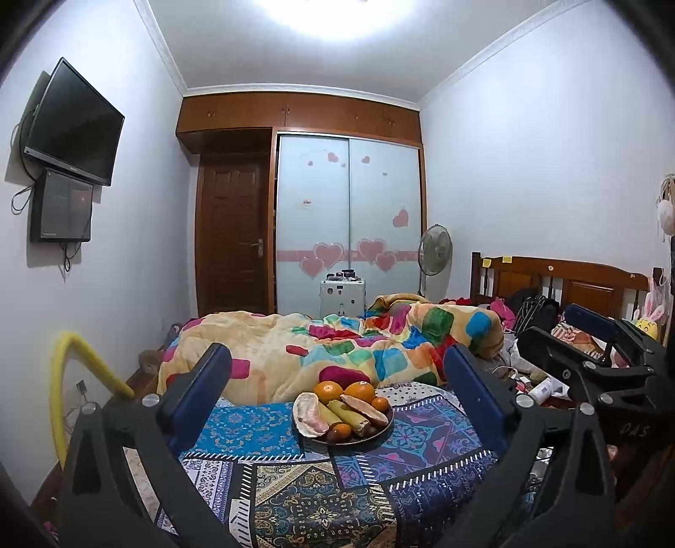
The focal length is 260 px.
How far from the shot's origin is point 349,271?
2196mm

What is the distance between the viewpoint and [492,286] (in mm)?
1628

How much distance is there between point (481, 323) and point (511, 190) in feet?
3.763

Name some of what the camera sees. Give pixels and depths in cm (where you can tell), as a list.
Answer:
- wardrobe [349,218]: 239.3 cm
- bunched colourful quilt [338,350]: 93.5 cm
- patterned patchwork cloth [320,485]: 27.5 cm
- round dark plate [358,440]: 37.5 cm
- fan [435,252]: 201.8 cm
- yellow bent tube [57,379]

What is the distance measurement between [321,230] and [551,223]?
6.134ft

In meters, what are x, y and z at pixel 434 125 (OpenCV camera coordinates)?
(0.969, -1.475, 2.184)

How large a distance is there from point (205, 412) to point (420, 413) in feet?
1.620

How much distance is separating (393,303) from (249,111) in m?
2.189

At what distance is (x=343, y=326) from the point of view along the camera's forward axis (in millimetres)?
1299

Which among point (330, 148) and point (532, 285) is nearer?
point (532, 285)

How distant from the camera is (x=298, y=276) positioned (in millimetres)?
2341

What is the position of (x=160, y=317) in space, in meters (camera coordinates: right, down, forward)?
(-1.541, 0.398, 1.846)

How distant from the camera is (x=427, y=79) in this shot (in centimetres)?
188.4

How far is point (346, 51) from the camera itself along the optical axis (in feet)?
5.173

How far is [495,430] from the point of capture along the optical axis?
0.067 meters

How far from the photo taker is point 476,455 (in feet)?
0.973

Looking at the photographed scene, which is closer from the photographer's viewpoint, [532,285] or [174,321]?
[532,285]

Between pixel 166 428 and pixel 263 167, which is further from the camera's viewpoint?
pixel 263 167
